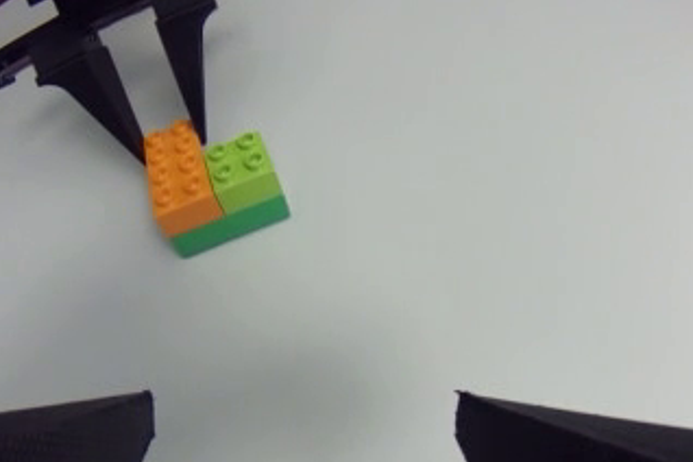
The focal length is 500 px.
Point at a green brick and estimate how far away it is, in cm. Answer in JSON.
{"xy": [260, 214], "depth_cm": 25.6}
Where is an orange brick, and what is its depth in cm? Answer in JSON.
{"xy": [179, 179], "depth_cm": 24.2}
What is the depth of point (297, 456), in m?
0.213
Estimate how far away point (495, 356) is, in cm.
21.9
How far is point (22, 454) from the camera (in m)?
0.059
